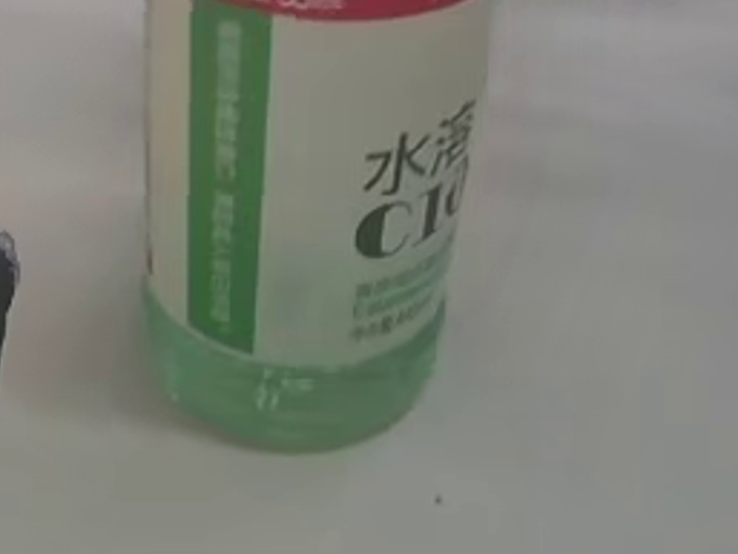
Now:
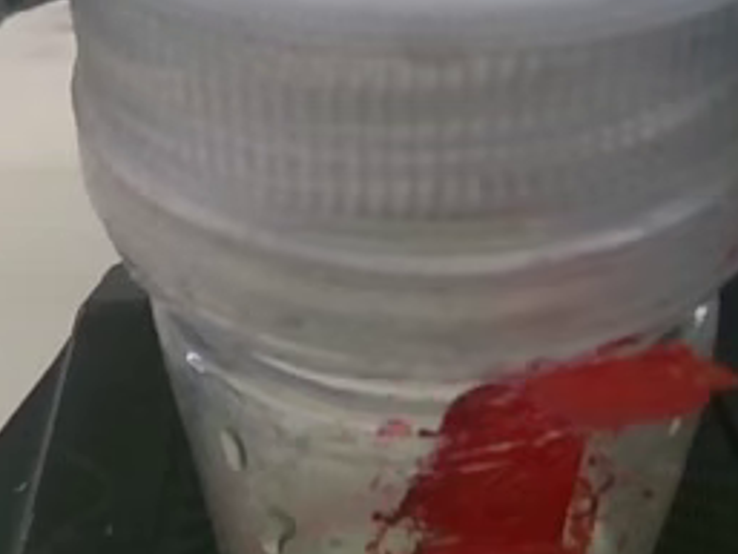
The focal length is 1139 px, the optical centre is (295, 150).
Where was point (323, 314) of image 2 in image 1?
out of view
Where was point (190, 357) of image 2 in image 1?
out of view
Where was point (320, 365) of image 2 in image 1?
out of view
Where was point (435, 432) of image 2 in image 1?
out of view
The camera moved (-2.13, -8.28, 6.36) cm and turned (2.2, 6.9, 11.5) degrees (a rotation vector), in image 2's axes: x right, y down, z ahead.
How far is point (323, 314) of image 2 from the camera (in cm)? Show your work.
Same point in image 1: out of view, so can't triangulate
Depth ≈ 5.3 cm
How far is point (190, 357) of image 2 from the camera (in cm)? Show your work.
Same point in image 1: out of view, so can't triangulate
Depth ≈ 6.0 cm
